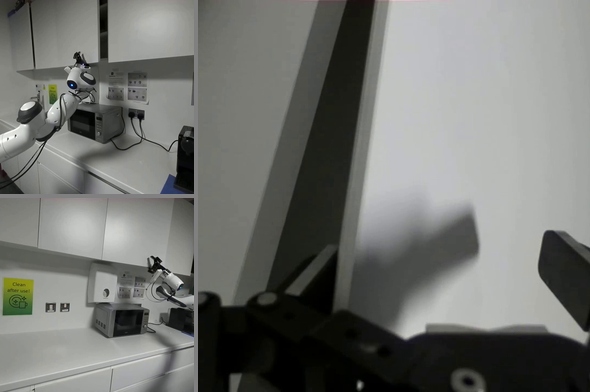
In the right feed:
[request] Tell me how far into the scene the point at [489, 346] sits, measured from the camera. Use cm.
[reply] 8.5
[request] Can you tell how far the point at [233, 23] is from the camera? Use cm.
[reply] 27.9
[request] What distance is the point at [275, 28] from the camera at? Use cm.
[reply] 22.9
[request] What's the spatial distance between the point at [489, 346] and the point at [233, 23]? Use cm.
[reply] 29.4
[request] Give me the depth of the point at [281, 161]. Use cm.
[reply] 19.6
